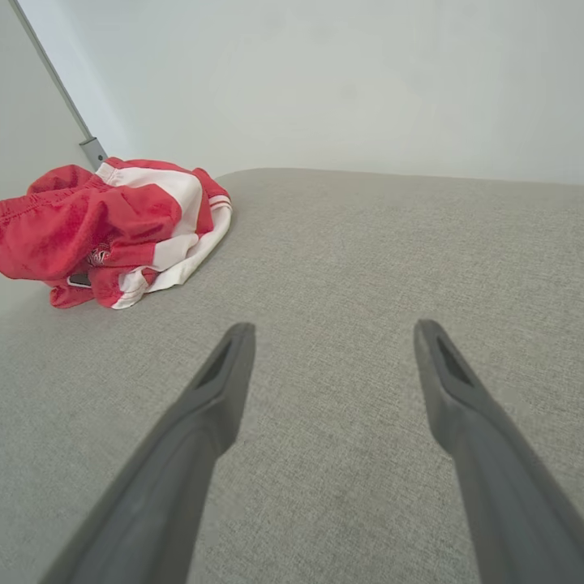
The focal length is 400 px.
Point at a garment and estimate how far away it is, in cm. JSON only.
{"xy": [105, 223], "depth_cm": 33.0}
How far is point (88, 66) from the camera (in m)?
0.903
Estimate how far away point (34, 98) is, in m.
0.850
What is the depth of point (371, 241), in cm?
33.2
